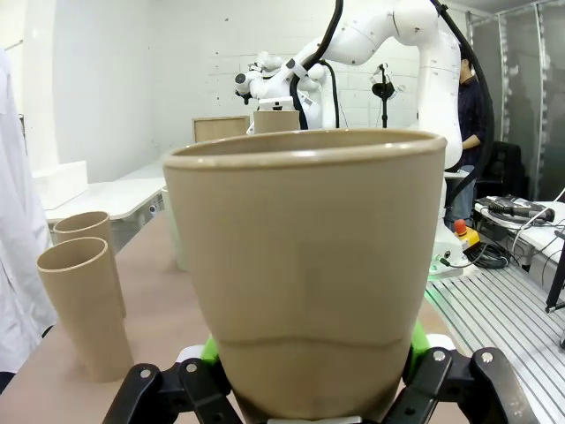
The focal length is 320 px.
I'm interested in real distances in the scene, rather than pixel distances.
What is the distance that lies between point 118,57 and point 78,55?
63.7 centimetres

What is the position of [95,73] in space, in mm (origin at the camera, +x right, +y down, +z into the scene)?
(-1487, -1138, 2056)

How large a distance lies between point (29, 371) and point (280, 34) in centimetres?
358.5

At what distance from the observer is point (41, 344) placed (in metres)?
0.353

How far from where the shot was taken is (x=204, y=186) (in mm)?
61

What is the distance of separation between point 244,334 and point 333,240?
0.034 m

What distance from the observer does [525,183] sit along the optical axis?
2850 millimetres

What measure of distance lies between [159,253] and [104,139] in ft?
6.938

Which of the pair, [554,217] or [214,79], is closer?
[554,217]

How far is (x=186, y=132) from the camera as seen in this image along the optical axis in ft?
10.924

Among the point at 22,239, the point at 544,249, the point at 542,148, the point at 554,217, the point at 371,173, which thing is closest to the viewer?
the point at 371,173

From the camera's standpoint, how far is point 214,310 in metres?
0.077

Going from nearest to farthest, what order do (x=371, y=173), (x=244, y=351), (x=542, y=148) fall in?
(x=371, y=173) < (x=244, y=351) < (x=542, y=148)

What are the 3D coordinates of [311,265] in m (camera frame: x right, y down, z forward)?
(0.006, 0.010, 0.063)

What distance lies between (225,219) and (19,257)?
0.634 meters

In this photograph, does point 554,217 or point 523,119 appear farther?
point 523,119

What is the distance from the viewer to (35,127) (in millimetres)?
1493

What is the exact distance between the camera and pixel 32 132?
1.472m

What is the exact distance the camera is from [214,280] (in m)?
0.071

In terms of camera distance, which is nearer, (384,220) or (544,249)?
(384,220)

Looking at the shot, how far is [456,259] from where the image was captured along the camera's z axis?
818 millimetres

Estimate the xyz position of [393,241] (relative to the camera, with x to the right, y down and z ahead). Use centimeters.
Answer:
(2.3, 0.5, 6.4)

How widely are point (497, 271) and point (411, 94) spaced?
2.940 metres
